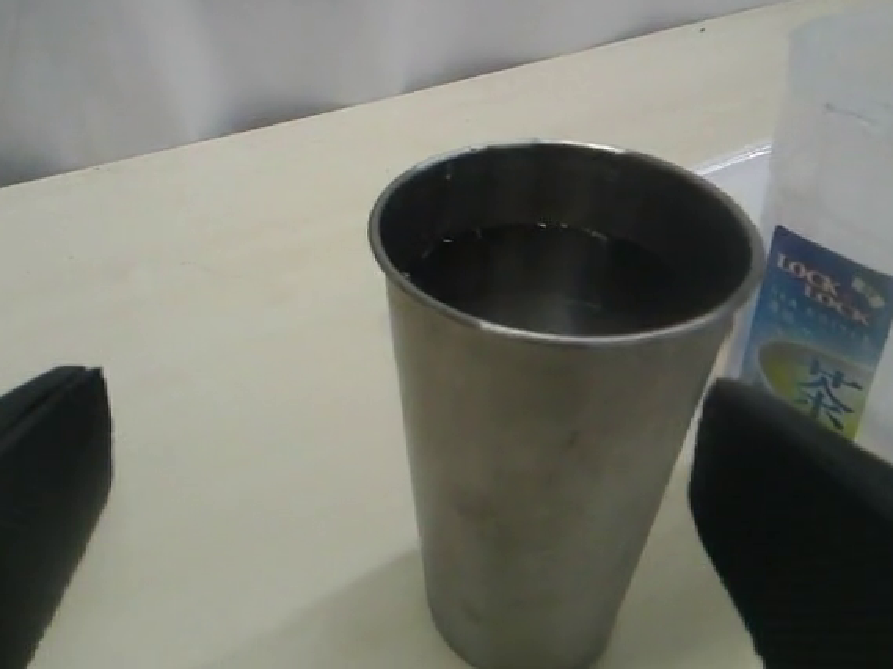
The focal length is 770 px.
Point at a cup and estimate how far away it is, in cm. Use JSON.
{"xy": [564, 387], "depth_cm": 15.2}
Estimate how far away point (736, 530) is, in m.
0.094
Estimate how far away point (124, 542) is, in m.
0.279
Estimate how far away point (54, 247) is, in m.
0.447
